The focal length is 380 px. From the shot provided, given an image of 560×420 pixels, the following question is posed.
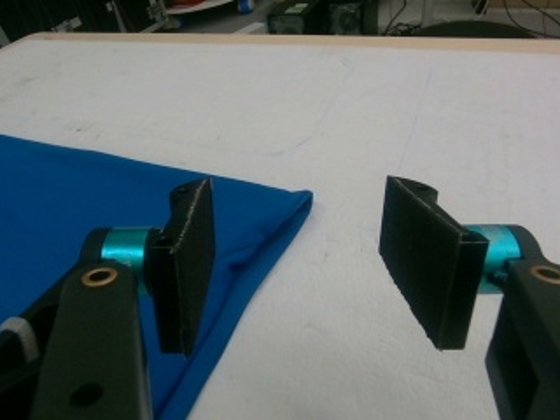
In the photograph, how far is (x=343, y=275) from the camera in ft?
0.670

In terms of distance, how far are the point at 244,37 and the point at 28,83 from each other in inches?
11.40

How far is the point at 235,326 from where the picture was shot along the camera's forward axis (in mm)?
188

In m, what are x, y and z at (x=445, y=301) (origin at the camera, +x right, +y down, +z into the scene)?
(0.035, 0.020, 0.082)

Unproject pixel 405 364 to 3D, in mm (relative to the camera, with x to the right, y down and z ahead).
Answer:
(54, 67, 167)

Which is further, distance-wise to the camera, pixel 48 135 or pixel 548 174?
pixel 48 135

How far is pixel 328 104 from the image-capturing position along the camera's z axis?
33.4 cm

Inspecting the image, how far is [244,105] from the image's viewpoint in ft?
1.153

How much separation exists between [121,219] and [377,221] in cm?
16.6

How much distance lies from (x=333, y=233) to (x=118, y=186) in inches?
6.48

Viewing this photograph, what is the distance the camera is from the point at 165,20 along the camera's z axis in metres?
2.454

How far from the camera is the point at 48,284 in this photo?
0.221 metres

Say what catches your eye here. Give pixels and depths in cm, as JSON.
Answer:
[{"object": "blue cloth", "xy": [2, 210], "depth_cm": 28.1}]

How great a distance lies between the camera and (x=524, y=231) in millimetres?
85

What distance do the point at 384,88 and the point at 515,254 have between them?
288mm

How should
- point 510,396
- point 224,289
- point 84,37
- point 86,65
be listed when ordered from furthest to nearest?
point 84,37 > point 86,65 > point 224,289 > point 510,396

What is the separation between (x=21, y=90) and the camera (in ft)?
1.532

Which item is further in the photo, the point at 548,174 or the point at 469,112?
the point at 469,112
